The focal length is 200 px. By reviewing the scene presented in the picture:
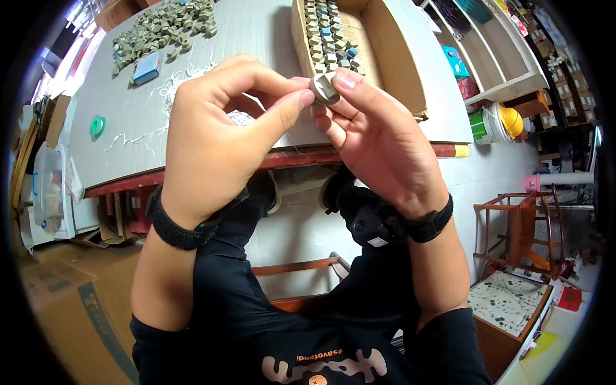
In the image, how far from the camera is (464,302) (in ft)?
0.647

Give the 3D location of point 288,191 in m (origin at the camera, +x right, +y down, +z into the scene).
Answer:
(-0.072, -0.003, 0.706)

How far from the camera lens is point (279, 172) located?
2.231 ft

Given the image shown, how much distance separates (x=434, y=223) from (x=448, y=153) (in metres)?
0.367

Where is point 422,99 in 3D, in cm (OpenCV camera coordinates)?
(18.9, -15.6, 26.3)

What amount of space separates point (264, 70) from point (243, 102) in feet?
0.190

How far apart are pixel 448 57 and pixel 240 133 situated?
1320 mm

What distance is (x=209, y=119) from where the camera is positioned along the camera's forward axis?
93mm

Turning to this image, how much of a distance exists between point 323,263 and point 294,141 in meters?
0.709

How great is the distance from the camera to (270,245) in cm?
92.7

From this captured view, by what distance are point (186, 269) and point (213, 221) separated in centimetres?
6.8

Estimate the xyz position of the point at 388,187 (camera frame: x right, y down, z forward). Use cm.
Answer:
(7.1, -0.4, 16.5)

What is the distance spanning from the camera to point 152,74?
0.258 meters

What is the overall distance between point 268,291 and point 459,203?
1.501 m

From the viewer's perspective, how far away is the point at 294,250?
0.960 metres

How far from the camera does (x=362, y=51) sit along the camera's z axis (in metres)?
0.343

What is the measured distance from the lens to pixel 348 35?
33.8 centimetres

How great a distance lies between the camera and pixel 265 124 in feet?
0.364
